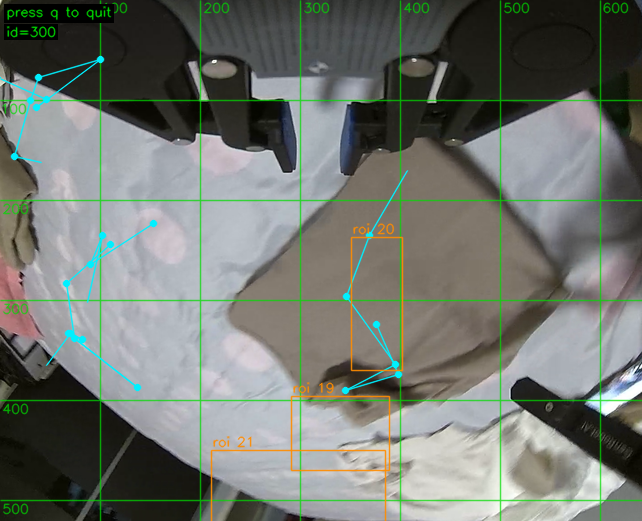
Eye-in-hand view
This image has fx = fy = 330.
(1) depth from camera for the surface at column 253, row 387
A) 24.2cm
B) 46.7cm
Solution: B
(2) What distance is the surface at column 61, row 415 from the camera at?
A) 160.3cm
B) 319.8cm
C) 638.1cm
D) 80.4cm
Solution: A
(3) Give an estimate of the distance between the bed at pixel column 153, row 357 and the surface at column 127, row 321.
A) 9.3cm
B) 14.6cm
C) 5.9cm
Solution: A
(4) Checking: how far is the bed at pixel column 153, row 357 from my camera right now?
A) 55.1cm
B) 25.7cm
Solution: A
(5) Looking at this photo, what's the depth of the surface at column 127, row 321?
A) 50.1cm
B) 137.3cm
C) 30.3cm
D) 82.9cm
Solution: A
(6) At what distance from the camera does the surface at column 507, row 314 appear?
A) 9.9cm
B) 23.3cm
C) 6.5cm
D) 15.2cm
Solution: B
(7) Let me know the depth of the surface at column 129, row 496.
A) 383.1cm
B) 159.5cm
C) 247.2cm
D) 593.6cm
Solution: B
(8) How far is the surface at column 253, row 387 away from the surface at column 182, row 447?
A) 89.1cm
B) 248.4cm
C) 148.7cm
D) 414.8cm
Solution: A
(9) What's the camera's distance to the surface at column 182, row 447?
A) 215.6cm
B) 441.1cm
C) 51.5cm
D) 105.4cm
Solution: D
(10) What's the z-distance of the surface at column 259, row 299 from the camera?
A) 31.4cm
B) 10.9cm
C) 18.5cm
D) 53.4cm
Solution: A
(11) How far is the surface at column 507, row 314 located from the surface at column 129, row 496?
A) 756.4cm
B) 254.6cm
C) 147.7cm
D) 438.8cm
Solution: B
